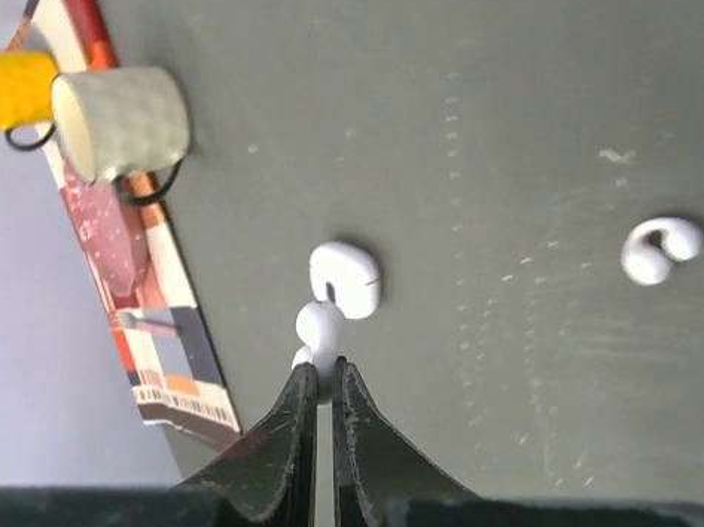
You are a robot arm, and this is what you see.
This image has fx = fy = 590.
Prompt: What width must the gripper clear to close on the earbud at (646, 264)?
Response: 19 millimeters.

Prompt: Can you estimate how long the earbud at (646, 264) is?
Response: 29 millimeters.

Prompt: Give me the depth of the earbud at (646, 264).
Response: 225 millimeters.

